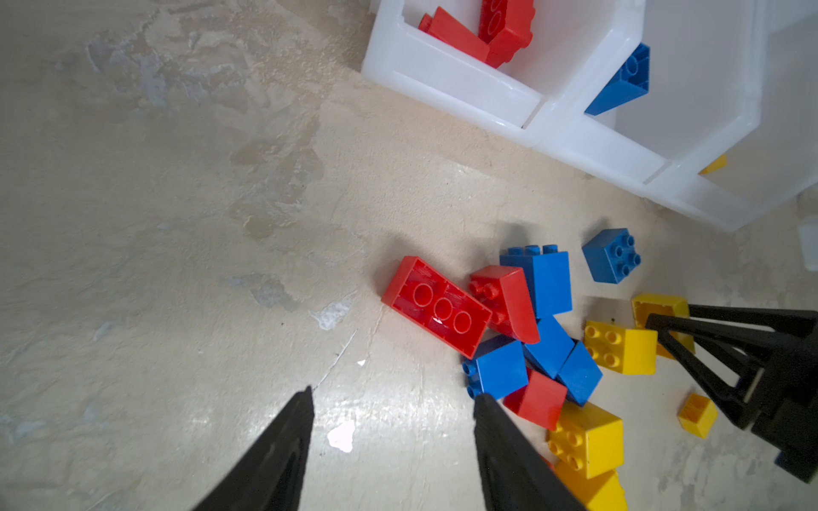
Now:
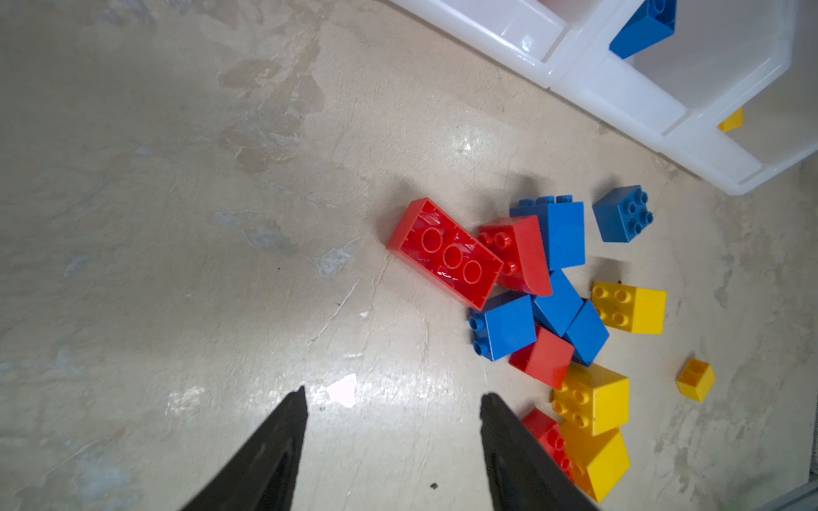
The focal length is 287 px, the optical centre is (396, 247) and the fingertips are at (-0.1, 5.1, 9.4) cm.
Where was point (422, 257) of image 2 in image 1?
[414, 310]
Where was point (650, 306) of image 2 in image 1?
[640, 347]
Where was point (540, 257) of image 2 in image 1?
[526, 306]
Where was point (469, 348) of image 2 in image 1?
[463, 391]
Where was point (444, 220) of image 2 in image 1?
[434, 275]
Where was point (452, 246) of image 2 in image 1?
[442, 299]
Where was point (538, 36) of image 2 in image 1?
[516, 108]
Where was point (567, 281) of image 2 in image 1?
[557, 324]
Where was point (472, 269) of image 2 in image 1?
[462, 320]
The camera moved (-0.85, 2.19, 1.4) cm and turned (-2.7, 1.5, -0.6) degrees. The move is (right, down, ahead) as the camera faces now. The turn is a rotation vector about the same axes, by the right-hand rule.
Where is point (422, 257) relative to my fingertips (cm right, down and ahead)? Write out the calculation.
Same point in image 1: (414, 310)
Lens distortion: small, but non-square pixels can throw off triangulation
Depth by eye ~ 15.9 cm
Right of the camera = (x - centre x) * depth / focal length = (422 - 396) * 15.9 / 287 = 1.4 cm
Down from the camera = (y - centre y) * depth / focal length = (257 - 247) * 15.9 / 287 = 0.6 cm
Offset = (right, down, depth) - fingertips = (1.4, 0.6, 15.9) - (-0.1, 5.1, 9.4) = (1.5, -4.5, 6.5) cm
If I closed now, would that point be between the fingertips? no
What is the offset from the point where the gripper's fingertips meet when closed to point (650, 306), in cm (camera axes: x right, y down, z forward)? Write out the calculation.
Same point in image 1: (640, 347)
Lens distortion: small, but non-square pixels can throw off triangulation
Depth by eye ~ 21.4 cm
Right of the camera ~ 19.1 cm
Down from the camera ~ 4.1 cm
Offset = (right, down, depth) - fingertips = (19.1, 4.1, 21.4) - (-0.1, 5.1, 9.4) = (19.2, -1.0, 12.0) cm
If I closed now, would that point be between the fingertips? no
